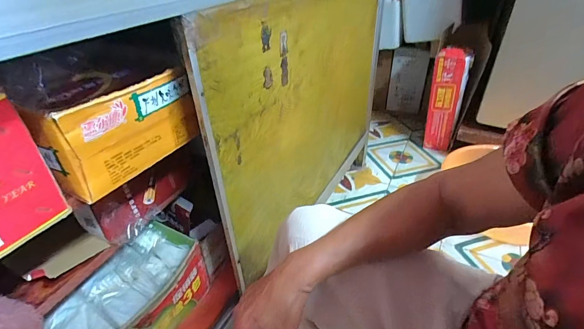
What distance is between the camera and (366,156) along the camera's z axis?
1312 millimetres

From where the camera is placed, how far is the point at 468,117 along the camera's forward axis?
4.096 ft

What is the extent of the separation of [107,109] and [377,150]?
1162mm

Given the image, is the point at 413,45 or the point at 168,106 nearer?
the point at 168,106

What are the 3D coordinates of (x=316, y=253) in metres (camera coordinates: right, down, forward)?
(0.026, 0.095, 0.348)

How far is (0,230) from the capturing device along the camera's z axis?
0.984 feet

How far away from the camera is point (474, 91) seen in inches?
46.45

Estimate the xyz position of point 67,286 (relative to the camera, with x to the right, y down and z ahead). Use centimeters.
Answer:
(-31.8, 17.2, 46.0)

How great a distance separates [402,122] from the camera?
1599 millimetres

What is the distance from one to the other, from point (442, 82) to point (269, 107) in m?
0.892

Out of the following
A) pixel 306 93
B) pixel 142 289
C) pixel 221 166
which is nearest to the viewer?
pixel 221 166

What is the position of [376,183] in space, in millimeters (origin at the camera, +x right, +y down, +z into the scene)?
(309, 68, 1185)

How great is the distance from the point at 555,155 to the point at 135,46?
1.749 feet

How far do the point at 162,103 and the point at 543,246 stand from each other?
40.6 cm

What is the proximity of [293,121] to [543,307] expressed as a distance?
0.520m

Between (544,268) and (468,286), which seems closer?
(544,268)

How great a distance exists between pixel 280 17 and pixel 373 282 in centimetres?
41.1

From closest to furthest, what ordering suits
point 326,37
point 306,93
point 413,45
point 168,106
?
point 168,106, point 306,93, point 326,37, point 413,45

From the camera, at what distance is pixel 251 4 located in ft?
1.459

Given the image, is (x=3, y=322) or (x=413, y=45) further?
(x=413, y=45)

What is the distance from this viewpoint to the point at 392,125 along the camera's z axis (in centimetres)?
156.6

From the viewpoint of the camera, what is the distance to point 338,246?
349 millimetres

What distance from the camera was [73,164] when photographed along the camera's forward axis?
34.2 centimetres
